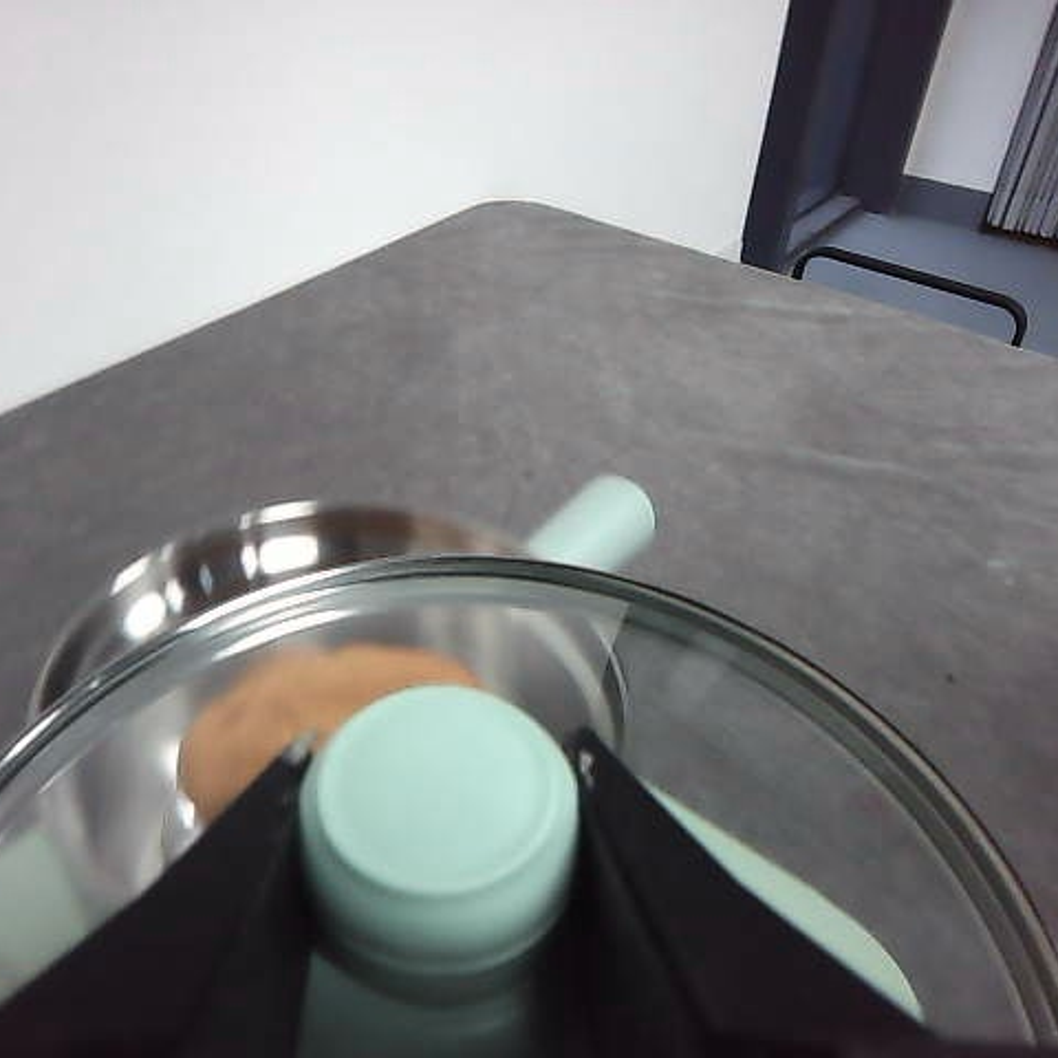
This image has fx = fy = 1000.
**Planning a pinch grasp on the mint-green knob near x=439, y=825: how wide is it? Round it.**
3 cm

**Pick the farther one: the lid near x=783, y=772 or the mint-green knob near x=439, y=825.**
the lid

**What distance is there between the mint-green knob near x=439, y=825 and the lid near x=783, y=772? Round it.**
9 cm

